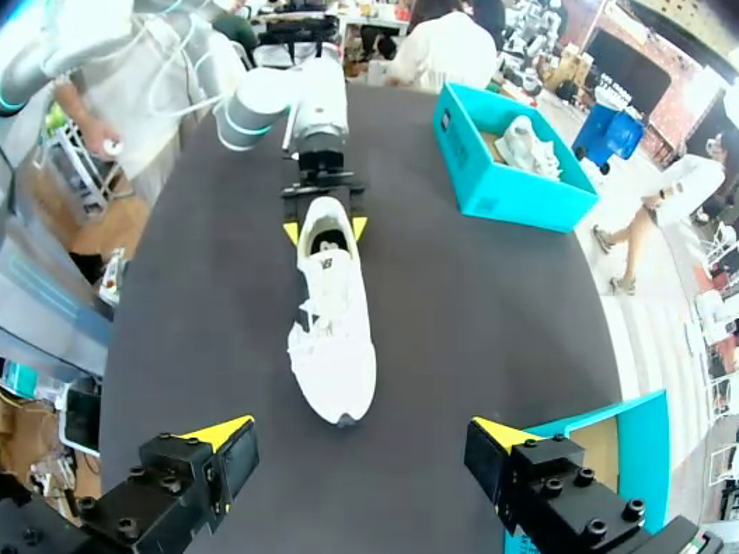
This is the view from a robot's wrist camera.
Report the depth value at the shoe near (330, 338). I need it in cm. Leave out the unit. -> 34.7
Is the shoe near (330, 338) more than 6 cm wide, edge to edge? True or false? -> true
